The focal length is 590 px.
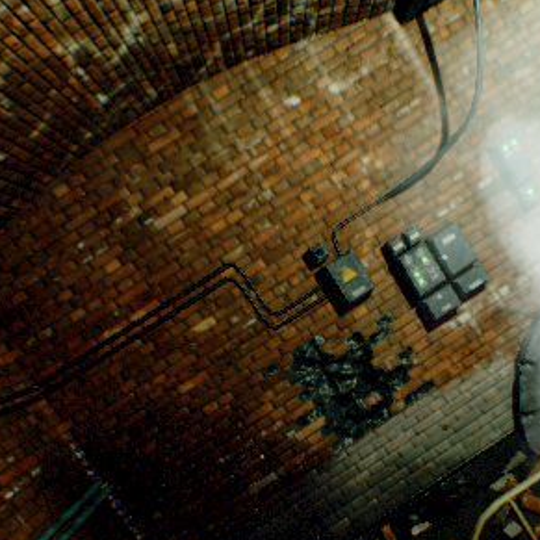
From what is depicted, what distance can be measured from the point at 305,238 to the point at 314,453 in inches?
75.8

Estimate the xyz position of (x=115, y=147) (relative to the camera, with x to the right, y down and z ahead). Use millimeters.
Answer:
(-1232, -970, 5375)

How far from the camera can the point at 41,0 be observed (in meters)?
3.38

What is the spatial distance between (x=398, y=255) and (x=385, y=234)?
21cm

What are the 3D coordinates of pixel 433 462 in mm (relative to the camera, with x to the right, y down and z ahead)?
(1515, 1790, 5151)

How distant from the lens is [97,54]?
412 centimetres

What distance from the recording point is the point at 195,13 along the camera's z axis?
4274mm

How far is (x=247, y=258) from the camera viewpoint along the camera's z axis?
5.30 m

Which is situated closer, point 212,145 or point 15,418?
point 15,418

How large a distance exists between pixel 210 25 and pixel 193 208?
146 centimetres

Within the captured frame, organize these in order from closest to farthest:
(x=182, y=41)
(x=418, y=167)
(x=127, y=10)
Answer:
(x=127, y=10) → (x=182, y=41) → (x=418, y=167)

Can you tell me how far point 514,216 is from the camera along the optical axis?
5.23 meters

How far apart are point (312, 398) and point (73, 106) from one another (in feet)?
9.52

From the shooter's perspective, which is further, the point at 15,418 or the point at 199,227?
the point at 199,227

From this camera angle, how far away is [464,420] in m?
5.16

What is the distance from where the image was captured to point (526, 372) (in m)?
4.97

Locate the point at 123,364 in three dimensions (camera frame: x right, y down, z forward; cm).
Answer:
(-123, 85, 529)

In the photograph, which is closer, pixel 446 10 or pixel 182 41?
pixel 182 41

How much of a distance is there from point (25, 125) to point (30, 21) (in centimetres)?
101

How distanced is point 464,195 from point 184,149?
2.46 metres

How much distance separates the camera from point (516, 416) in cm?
504

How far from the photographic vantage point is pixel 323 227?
5.28 metres

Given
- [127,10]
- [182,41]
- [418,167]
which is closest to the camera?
[127,10]
